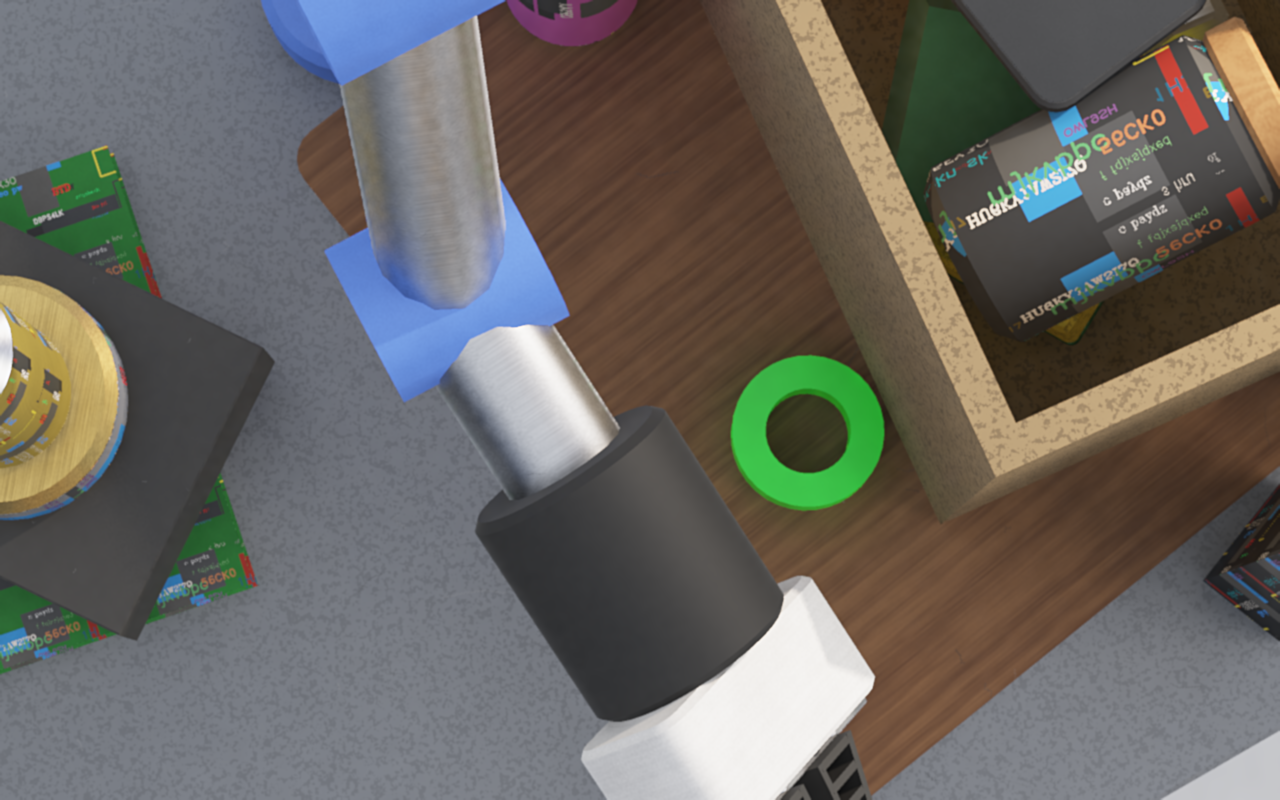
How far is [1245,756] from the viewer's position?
215.7 cm

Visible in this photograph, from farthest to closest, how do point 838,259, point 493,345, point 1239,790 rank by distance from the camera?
point 1239,790 > point 838,259 > point 493,345

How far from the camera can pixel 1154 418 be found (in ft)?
4.352

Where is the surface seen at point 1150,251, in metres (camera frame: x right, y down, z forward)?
(0.171, -0.050, 1.267)

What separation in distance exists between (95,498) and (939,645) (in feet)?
1.049

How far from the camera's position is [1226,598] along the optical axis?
55.87 inches

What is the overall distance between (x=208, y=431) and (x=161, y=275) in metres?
0.097

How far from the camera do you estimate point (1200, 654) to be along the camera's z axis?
1421 mm

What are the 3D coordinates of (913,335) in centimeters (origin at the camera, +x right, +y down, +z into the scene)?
(9.1, -2.1, 125.3)

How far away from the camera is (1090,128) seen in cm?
126.1

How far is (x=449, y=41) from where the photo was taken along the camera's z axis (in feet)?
3.495

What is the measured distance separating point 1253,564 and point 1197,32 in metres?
0.195

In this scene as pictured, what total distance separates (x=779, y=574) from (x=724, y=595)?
8.89 inches

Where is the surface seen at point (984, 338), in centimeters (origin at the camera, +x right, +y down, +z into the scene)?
(13.0, -2.3, 142.8)

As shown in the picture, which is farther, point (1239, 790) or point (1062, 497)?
point (1239, 790)

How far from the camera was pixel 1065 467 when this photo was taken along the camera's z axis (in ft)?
4.659

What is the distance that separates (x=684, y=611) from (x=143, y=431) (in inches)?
10.37

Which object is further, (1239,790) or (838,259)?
(1239,790)

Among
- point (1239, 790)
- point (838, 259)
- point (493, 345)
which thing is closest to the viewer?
point (493, 345)

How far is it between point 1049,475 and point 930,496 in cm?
4.8

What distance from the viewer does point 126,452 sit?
1.361m

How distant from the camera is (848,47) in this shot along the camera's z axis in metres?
1.440

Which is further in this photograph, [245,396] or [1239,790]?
[1239,790]
